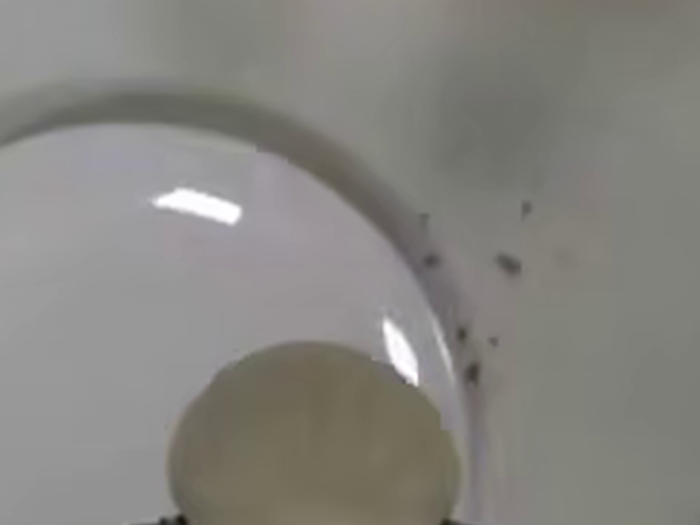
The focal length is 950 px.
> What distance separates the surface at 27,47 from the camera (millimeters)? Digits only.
409
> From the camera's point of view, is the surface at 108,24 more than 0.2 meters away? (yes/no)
yes
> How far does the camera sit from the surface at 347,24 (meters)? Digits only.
0.447
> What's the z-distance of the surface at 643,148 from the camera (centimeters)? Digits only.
48.7
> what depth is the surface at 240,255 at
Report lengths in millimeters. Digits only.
426
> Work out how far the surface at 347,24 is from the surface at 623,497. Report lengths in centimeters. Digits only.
27.3
